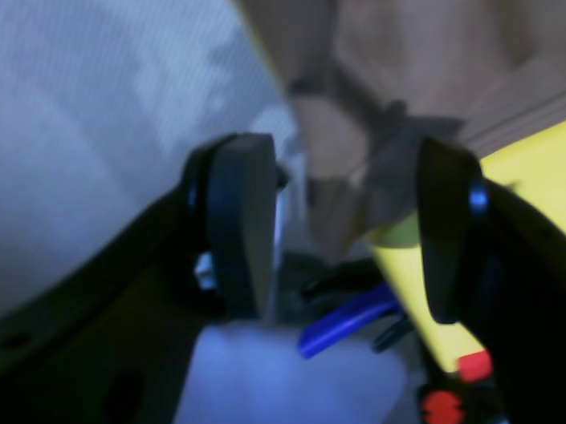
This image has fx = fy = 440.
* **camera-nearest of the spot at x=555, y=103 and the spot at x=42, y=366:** The spot at x=42, y=366.
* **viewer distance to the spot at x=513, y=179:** 16 centimetres.
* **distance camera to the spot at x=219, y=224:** 9 centimetres.
